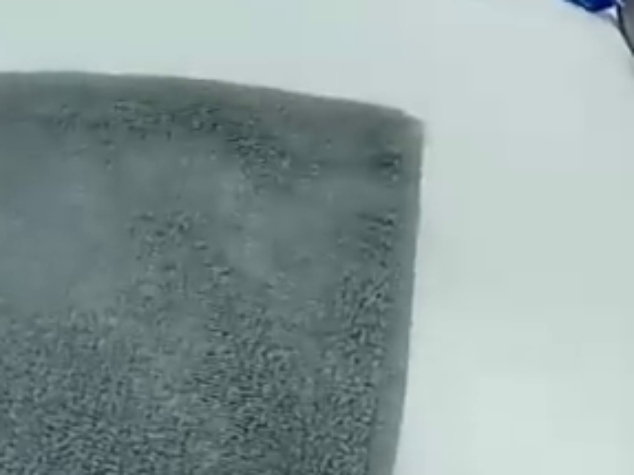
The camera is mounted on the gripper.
depth reading for the spot at (350, 299) (m) = 0.149
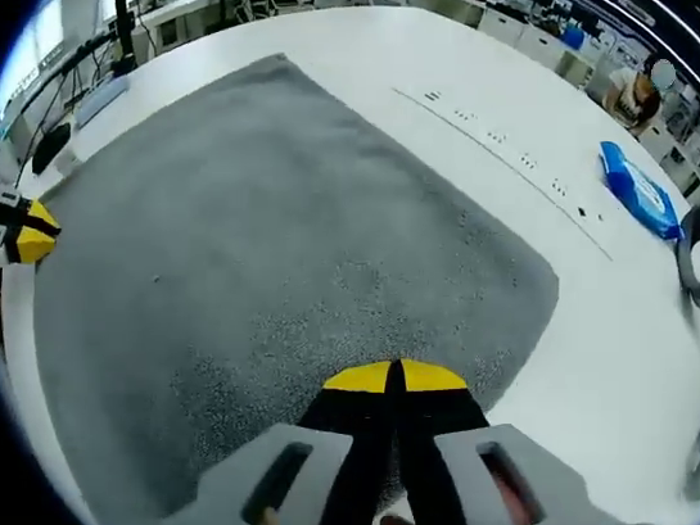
depth reading for the spot at (425, 298) (m) = 0.133
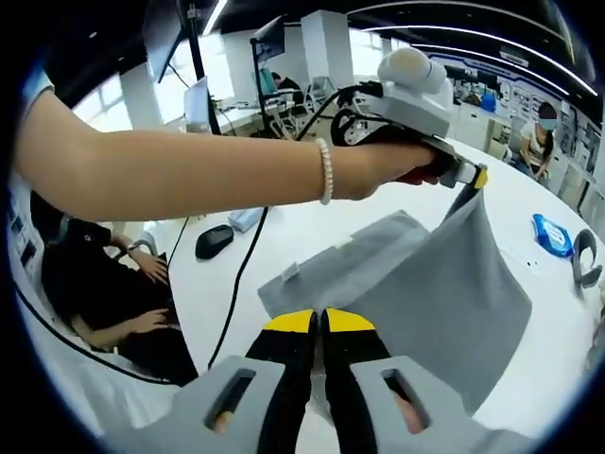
depth reading for the black computer mouse at (214, 240) (m) = 0.382
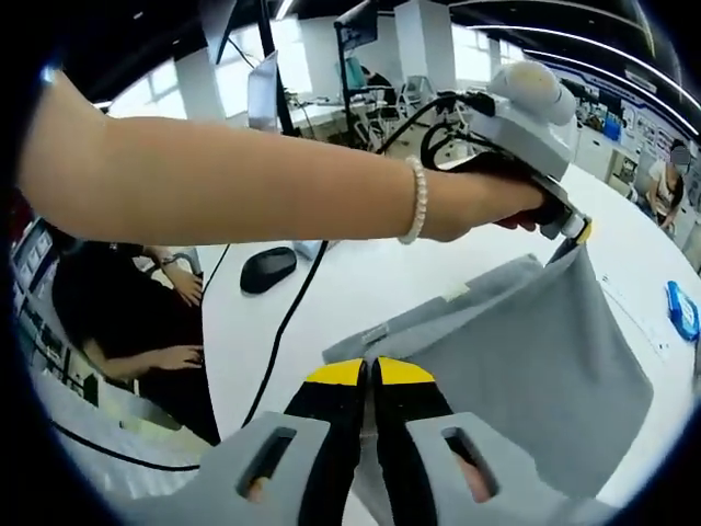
depth reading for the spot at (244, 145) (m) = 0.093
